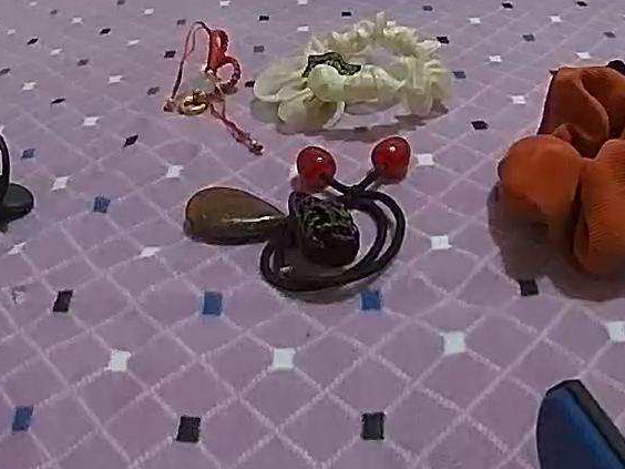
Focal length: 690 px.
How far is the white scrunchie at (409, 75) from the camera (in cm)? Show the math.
Physical size ≈ 8.9 cm
Edges: (254, 84), (440, 60)
Apparent size = √((440 - 254)² + (84 - 60)²) = 188 px
Distance = focal length · physical size / apparent size = 690 · 8.9 / 188 = 32.7 cm
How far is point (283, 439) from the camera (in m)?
0.19
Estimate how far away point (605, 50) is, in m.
0.35
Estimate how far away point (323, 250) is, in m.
0.23
